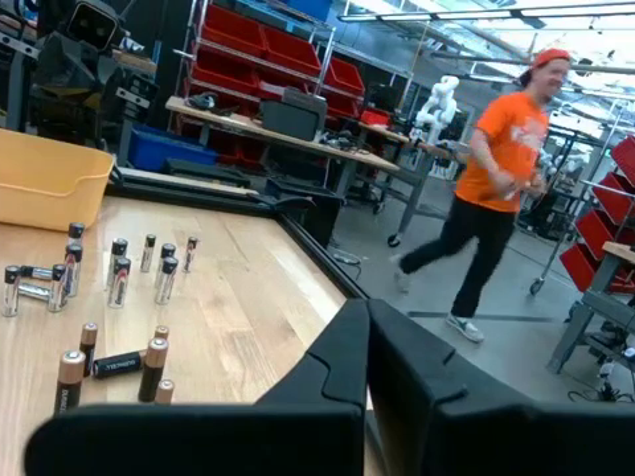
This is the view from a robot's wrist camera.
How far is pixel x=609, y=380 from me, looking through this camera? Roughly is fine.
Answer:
roughly 2.58 meters
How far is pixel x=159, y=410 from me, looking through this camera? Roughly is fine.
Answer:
roughly 0.03 meters
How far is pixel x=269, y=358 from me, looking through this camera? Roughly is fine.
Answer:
roughly 0.40 meters
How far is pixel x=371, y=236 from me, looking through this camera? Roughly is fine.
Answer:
roughly 4.08 meters
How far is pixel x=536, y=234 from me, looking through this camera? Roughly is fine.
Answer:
roughly 5.90 meters
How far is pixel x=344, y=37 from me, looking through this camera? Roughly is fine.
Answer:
roughly 5.04 meters
